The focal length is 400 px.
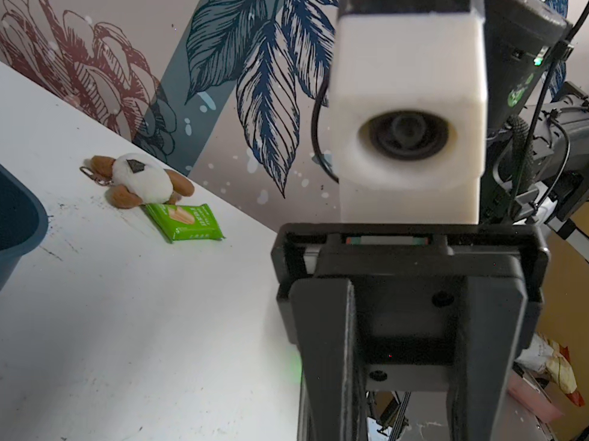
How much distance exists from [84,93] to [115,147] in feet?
0.40

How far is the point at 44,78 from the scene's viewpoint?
0.68 meters

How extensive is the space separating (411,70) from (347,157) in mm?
22

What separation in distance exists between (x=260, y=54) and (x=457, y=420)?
587 millimetres

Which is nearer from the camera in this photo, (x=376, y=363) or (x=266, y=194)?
(x=376, y=363)

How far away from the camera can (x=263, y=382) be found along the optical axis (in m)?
0.42

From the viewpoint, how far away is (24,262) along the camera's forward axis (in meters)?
0.40

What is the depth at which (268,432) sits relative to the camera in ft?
1.25

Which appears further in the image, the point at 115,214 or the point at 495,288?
the point at 115,214

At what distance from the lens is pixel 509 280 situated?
116 mm

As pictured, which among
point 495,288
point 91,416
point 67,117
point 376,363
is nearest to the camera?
point 495,288

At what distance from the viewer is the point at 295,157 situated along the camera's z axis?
0.69m

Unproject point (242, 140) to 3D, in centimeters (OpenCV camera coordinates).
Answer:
(-7.2, -11.3, 68.4)

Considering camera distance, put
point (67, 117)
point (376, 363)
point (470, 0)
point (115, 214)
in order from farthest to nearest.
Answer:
point (67, 117), point (115, 214), point (376, 363), point (470, 0)

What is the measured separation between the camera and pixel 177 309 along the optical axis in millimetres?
444

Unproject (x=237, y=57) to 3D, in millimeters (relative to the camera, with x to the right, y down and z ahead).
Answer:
(-69, -210, 629)

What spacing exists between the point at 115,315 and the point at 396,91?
382 mm

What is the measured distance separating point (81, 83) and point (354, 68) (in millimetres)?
684

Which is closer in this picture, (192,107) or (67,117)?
(67,117)

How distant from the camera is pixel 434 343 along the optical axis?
0.15 metres

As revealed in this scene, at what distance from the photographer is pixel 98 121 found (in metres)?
0.70

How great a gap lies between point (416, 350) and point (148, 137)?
0.63 m

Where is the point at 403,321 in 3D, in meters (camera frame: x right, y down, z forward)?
(0.040, 0.035, 0.143)
